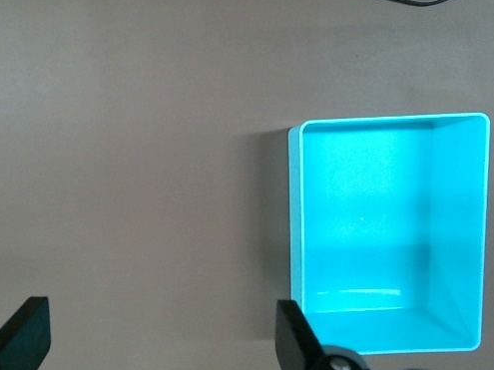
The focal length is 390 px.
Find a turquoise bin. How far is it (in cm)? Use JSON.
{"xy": [387, 191], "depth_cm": 59.9}
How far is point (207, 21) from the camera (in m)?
0.57
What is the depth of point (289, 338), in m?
0.13
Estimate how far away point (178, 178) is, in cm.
59.9
